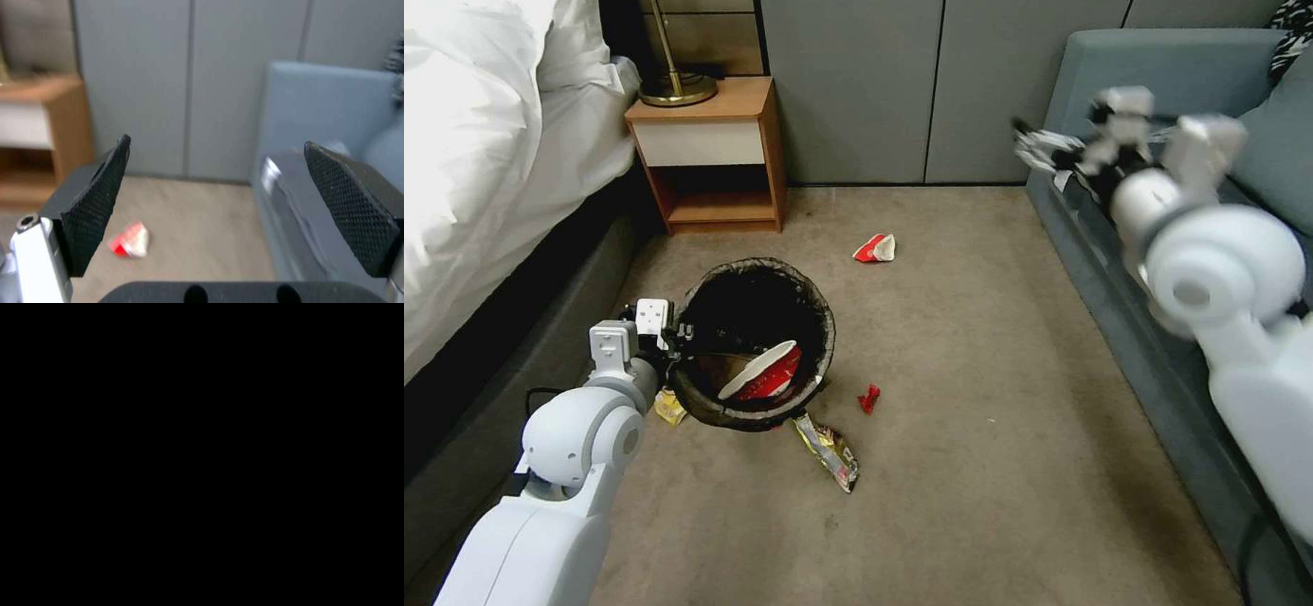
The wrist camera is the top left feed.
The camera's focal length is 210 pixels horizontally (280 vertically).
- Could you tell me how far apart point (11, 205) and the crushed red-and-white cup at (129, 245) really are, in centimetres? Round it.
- roughly 59cm
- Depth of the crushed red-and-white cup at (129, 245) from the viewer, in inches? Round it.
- roughly 32in
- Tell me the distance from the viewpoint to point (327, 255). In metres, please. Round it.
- roughly 0.46m
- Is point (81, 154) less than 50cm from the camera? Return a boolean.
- false
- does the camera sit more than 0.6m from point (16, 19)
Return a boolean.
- true
